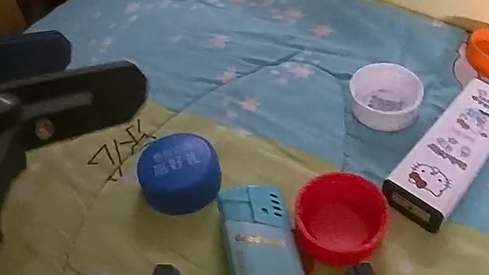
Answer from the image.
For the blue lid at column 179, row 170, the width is 0.029 metres.
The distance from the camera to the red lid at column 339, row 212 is 0.136 metres.
